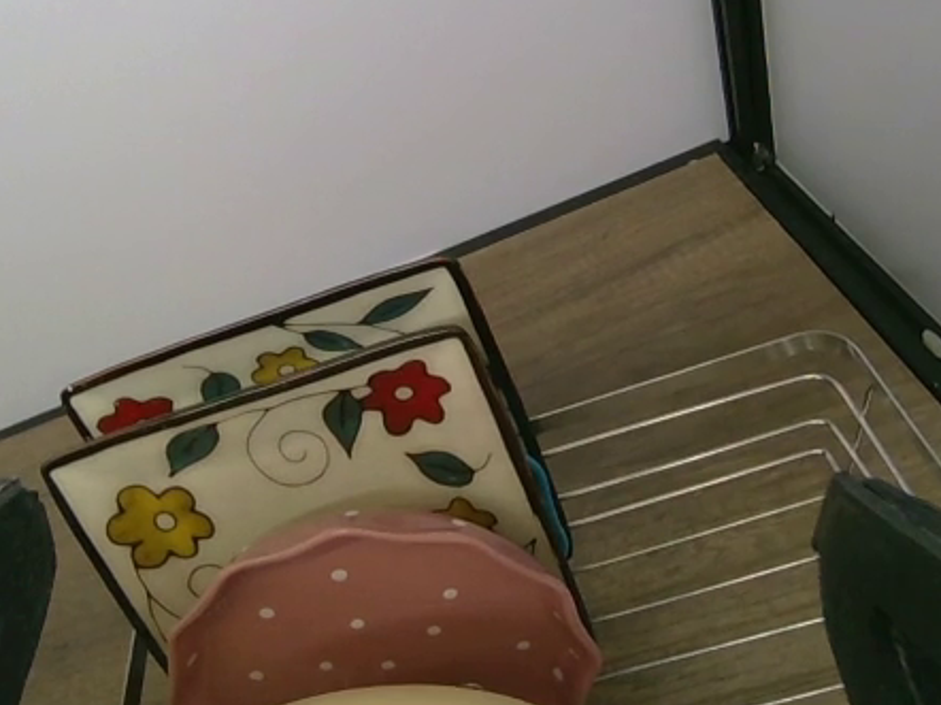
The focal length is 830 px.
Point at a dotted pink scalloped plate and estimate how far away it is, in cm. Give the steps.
Location: (382, 597)
Edges: (175, 631), (574, 610)
Span in the image = sqrt((574 - 175)^2 + (631 - 610)^2) = 400 px
True span ≈ 17.4 cm
Distance from the camera = focal length * true span / span in the image = 830 * 17.4 / 400 = 36.1 cm
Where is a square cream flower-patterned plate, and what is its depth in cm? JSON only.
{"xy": [401, 427], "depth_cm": 37.5}
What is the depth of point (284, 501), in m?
0.40
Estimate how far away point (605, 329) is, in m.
0.62
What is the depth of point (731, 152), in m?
0.74
